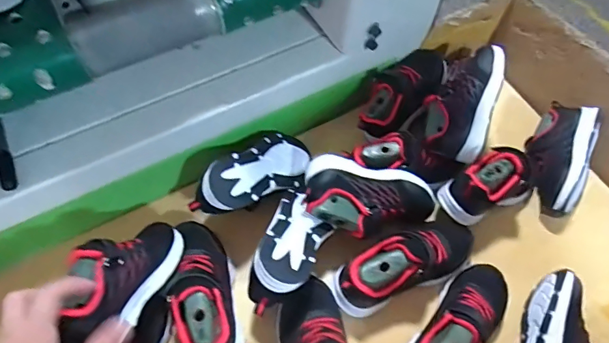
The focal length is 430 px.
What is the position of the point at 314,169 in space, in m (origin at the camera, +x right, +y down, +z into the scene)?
(0.012, -0.003, 0.539)

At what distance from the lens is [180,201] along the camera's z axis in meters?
0.607

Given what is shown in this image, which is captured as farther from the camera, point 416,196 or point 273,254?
point 416,196

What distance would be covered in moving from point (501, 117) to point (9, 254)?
706 millimetres

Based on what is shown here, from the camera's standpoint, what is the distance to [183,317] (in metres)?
0.459

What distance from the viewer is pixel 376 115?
1.923ft

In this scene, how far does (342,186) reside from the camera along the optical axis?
0.514 m

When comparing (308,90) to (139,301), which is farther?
(308,90)

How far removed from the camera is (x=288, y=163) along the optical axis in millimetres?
571

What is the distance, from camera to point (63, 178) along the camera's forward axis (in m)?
0.479

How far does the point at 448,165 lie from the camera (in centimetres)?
58.8

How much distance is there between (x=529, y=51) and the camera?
0.656 metres

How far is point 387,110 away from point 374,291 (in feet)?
0.794

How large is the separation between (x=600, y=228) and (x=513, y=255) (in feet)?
0.419

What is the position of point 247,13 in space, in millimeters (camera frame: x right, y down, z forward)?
(-62, -172, 473)

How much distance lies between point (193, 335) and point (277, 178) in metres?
0.203

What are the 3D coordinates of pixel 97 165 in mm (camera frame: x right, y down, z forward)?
(-229, -7, 489)

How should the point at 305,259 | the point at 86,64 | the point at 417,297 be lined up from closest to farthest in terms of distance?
the point at 86,64
the point at 305,259
the point at 417,297

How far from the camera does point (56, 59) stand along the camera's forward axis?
41.3cm

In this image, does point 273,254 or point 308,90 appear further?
point 308,90

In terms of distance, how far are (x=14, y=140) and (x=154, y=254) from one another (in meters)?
0.189

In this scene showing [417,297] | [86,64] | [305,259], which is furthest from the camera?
[417,297]

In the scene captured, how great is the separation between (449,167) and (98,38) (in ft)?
1.465
